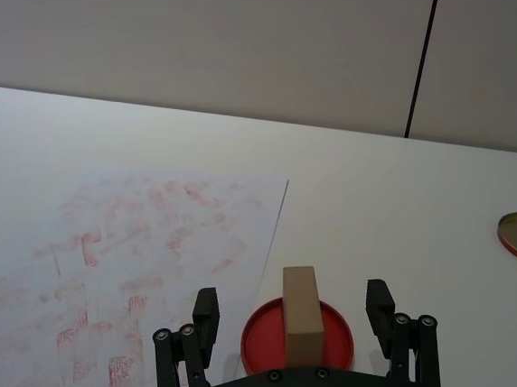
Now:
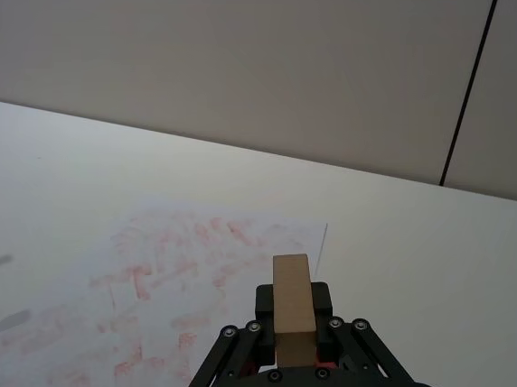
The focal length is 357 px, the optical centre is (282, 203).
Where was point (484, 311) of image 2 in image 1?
[445, 254]
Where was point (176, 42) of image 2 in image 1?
[120, 0]
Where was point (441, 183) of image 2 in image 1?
[406, 135]
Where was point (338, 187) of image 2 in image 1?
[300, 144]
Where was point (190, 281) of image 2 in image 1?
[142, 244]
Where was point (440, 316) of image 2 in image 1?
[402, 261]
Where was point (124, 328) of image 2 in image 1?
[69, 296]
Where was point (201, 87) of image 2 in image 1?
[151, 48]
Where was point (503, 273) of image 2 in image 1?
[466, 217]
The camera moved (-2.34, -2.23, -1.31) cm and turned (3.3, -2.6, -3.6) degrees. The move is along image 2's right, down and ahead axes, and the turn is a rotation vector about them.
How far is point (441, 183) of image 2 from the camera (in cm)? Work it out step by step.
Match in image 1: (406, 135)
Lens distortion: small
With the camera's turn undone = (406, 135) rotated by (-3.3, 2.6, 3.6) degrees = (427, 164)
Disparity in y = 164 - 183 = -19 px
Pixels from centre = 164 - 203 = -39 px
Depth = (focal length * move down - pixels from centre * move ahead) / disparity = (357 * (-2.23) - (-39) * (-1.31)) / (-19) = (-796.11 - 51.09) / (-19) = -847.2 / (-19) = 44.6 cm
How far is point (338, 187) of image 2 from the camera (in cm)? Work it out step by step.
Match in image 1: (300, 144)
Lens distortion: small
With the camera's turn undone = (300, 144) rotated by (-3.3, 2.6, 3.6) degrees = (319, 167)
Disparity in y = 167 - 187 = -20 px
Pixels from centre = 167 - 203 = -36 px
Depth = (focal length * move down - pixels from centre * move ahead) / disparity = (357 * (-2.23) - (-36) * (-1.31)) / (-20) = (-796.11 - 47.16) / (-20) = -843.27 / (-20) = 42.2 cm
